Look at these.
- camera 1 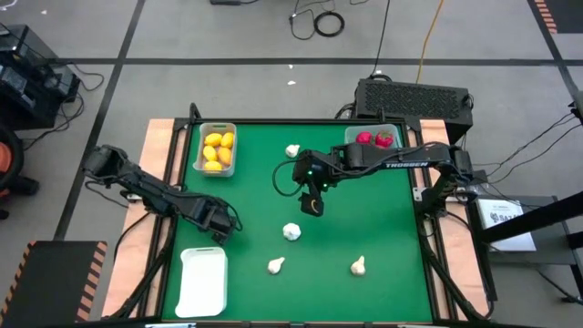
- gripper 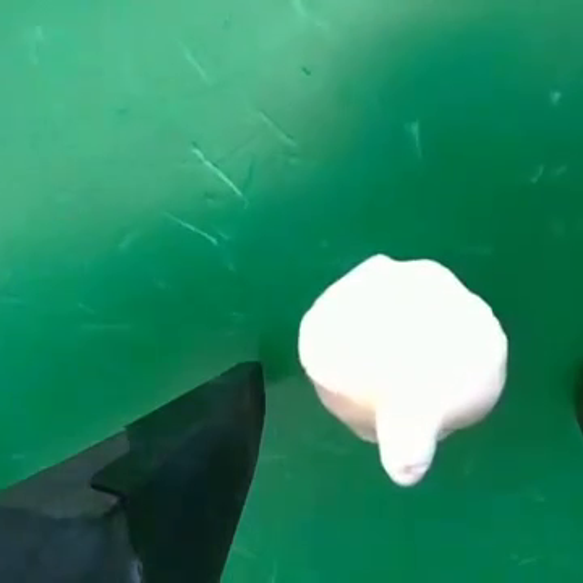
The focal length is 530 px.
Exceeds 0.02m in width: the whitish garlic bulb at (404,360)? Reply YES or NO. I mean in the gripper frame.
YES

